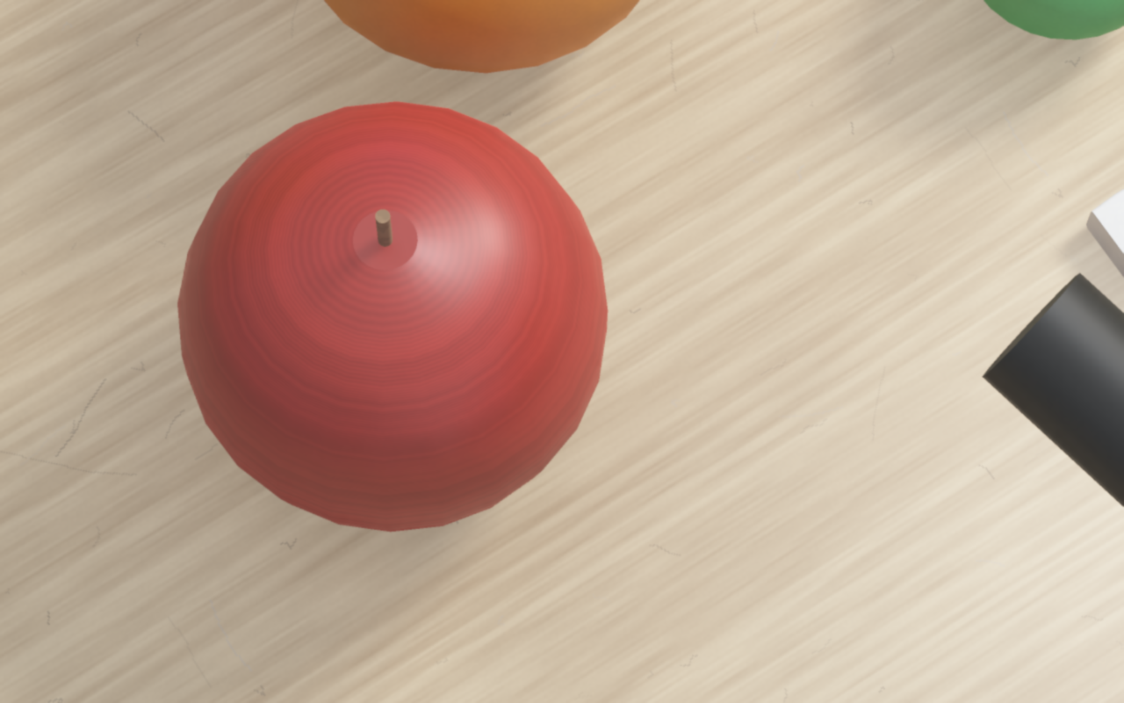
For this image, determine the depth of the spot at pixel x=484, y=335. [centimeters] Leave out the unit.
57.7
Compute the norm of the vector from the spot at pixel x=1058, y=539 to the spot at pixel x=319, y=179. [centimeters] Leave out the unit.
15.6
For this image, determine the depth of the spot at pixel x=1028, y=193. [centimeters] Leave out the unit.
65.8
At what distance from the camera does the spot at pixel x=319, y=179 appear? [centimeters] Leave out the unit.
58.3
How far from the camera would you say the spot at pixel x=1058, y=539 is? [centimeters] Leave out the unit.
63.3
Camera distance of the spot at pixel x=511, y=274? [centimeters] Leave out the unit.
58.0
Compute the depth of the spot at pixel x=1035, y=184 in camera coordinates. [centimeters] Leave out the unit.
65.8
